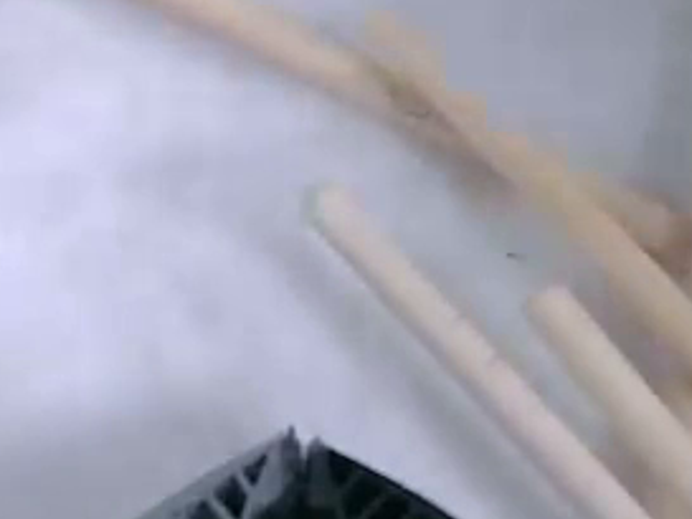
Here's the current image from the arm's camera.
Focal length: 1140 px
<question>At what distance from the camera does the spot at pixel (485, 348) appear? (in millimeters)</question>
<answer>Close to 141 mm.</answer>
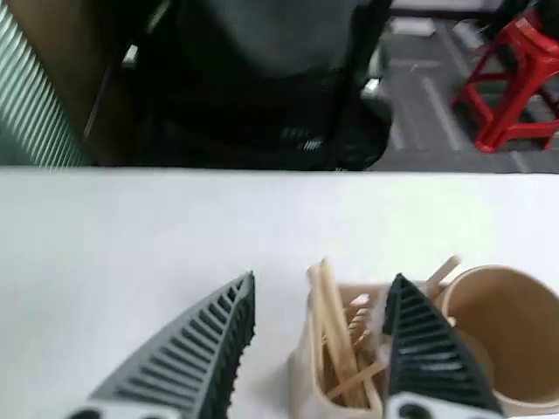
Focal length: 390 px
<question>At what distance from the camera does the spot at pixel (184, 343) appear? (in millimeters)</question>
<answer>Close to 94 mm.</answer>
